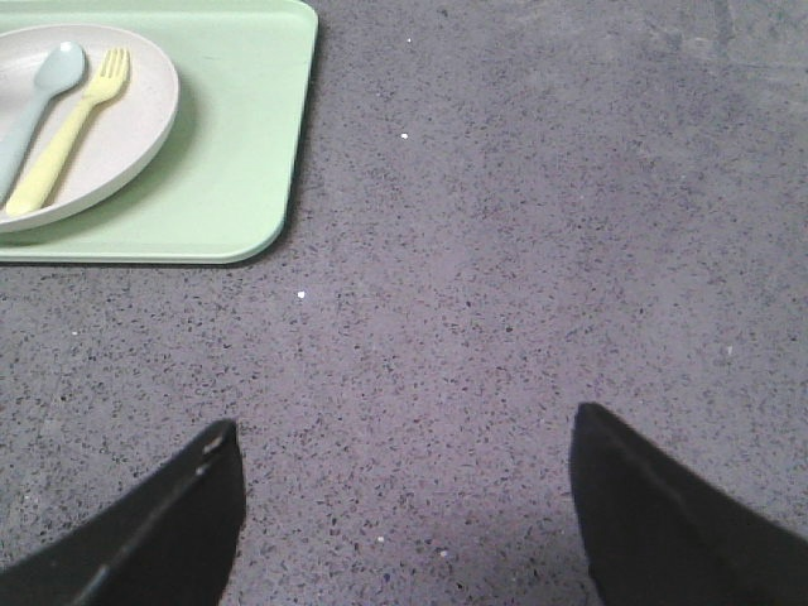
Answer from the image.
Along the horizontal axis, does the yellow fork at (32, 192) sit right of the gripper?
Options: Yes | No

No

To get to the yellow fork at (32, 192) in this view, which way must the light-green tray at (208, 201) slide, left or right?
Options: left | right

left

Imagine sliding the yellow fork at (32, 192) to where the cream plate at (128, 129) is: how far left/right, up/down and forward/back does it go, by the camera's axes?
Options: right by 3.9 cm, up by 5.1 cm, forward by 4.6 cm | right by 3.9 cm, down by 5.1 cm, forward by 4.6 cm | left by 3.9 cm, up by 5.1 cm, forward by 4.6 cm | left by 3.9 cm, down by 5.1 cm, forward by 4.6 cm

right by 3.9 cm, up by 5.1 cm, forward by 4.6 cm

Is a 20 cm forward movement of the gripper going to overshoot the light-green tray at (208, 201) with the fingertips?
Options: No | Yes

No

